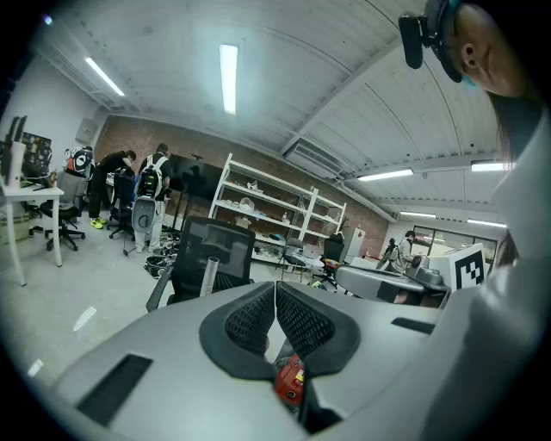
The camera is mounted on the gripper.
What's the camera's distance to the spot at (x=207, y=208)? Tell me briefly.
Approximately 9.7 feet.

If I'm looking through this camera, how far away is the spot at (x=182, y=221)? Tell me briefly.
The depth is 9.0 feet.

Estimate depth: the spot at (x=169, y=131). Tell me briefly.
I'd say 8.1 feet.

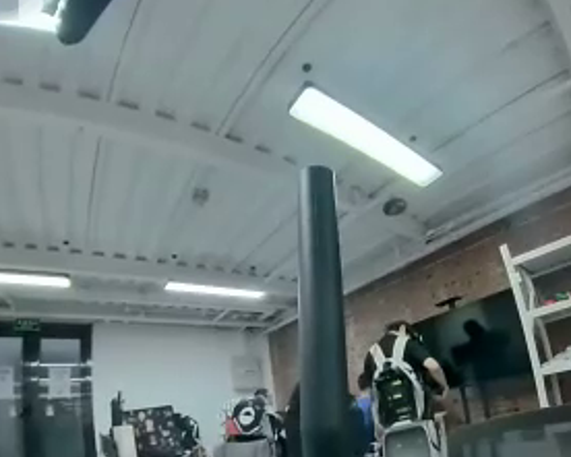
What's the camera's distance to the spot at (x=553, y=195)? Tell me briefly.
Approximately 8.4 feet.

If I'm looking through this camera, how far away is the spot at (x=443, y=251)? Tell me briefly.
The depth is 11.2 feet.

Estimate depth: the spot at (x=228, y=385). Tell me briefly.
I'd say 16.5 feet.

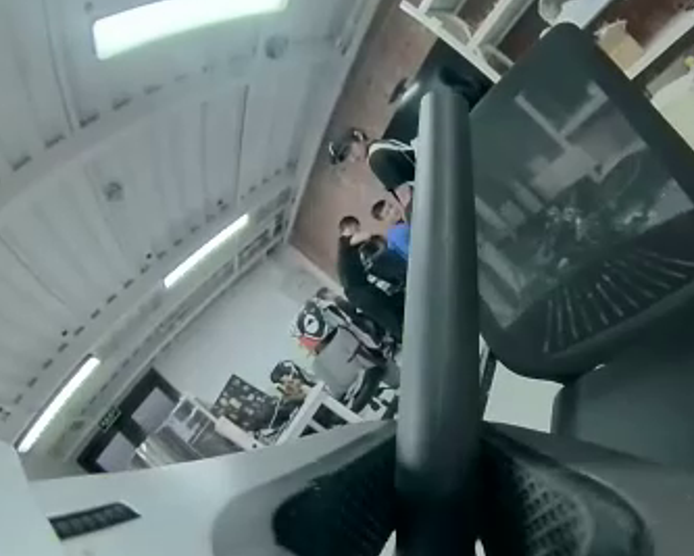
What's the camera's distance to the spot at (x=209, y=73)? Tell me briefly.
Approximately 7.5 feet.

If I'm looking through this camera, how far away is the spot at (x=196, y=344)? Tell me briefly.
The depth is 16.9 feet.

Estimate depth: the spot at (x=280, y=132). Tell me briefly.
I'd say 12.7 feet.

